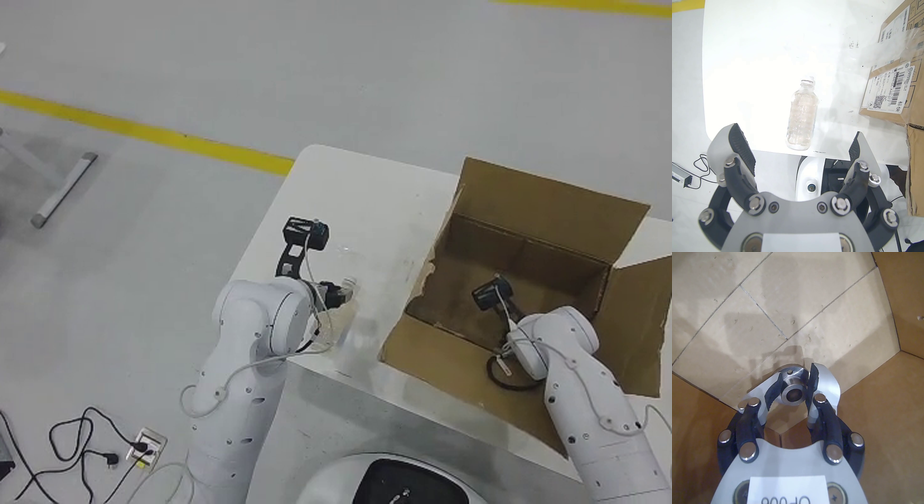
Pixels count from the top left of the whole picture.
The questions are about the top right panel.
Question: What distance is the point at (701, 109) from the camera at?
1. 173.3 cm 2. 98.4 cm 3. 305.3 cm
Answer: 2. 98.4 cm

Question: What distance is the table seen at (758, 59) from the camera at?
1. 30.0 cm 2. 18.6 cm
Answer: 1. 30.0 cm

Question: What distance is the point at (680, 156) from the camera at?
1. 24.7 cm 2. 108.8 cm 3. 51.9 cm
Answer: 2. 108.8 cm

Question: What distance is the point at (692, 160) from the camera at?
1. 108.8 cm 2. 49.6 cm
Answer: 1. 108.8 cm

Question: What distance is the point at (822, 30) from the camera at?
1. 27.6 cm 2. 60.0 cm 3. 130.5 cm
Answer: 1. 27.6 cm

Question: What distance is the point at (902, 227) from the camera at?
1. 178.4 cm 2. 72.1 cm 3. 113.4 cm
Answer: 3. 113.4 cm

